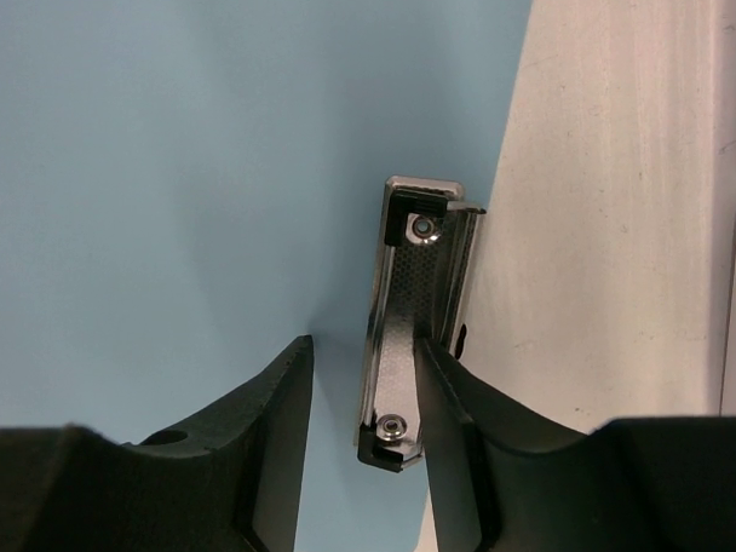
The photo places the metal clip near (420, 315) at a depth of 137 mm.
The range from the camera to point (519, 363) is 159 mm.
The camera is separated from point (304, 168) by 136 mm.
